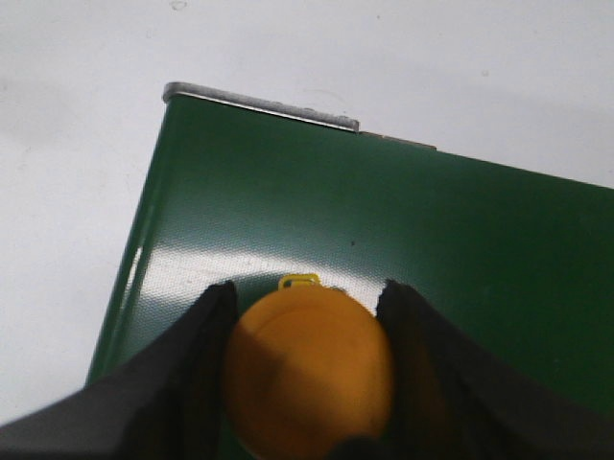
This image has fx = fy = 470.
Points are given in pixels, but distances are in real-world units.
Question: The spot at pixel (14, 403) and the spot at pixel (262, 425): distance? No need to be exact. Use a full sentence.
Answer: Measured in 3D, the distance from the spot at pixel (14, 403) to the spot at pixel (262, 425) is 7 inches.

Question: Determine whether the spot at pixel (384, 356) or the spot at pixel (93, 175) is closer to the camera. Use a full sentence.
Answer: Comparing the spot at pixel (384, 356) with the spot at pixel (93, 175), the nearer to the camera is the spot at pixel (384, 356).

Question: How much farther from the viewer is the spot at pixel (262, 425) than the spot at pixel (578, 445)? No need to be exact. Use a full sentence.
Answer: Compared with the spot at pixel (578, 445), the spot at pixel (262, 425) is farther from the lens by 2 inches.

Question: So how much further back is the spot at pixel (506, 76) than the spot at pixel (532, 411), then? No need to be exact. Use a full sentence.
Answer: The spot at pixel (506, 76) is farther from the camera than the spot at pixel (532, 411) by 8 inches.

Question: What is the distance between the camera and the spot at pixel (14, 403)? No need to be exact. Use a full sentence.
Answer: The distance from the camera to the spot at pixel (14, 403) is 9 inches.

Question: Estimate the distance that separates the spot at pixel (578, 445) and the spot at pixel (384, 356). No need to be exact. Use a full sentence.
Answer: Measured in 3D, the distance from the spot at pixel (578, 445) to the spot at pixel (384, 356) is 2 inches.

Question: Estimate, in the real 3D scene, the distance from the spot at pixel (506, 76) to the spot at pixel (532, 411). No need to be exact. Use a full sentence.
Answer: Going straight from the spot at pixel (506, 76) to the spot at pixel (532, 411) covers 10 inches.

